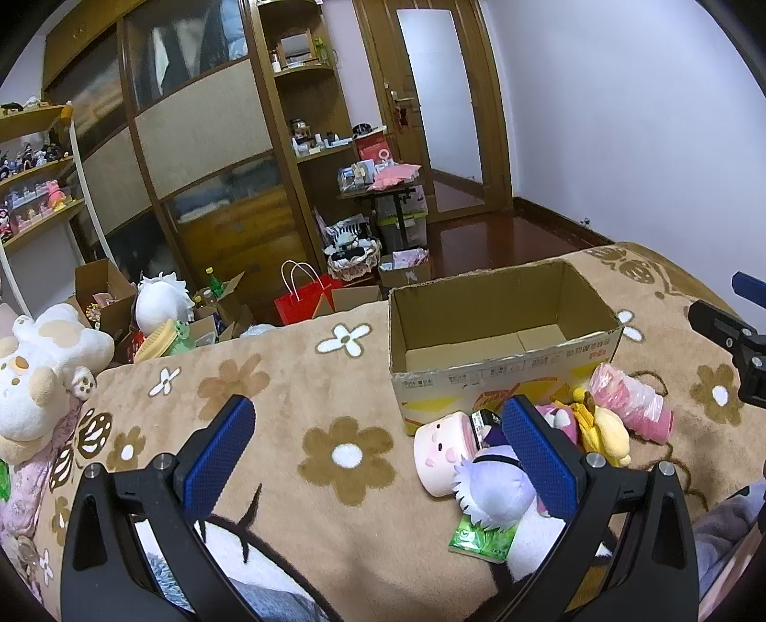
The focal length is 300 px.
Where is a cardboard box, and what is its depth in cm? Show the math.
Pixel: (419, 273)
Opposite edges: (378, 271), (431, 271)
Span in the image = 431 − 378 = 53 px
True span ≈ 24.4 cm
Depth = focal length × true span / span in the image = 300 × 24.4 / 53 = 138.1 cm
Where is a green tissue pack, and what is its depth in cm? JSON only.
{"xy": [490, 545], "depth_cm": 17.3}
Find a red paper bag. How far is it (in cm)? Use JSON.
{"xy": [296, 307], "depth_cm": 94.8}
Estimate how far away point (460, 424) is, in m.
0.250
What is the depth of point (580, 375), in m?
0.262
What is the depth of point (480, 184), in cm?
201.3
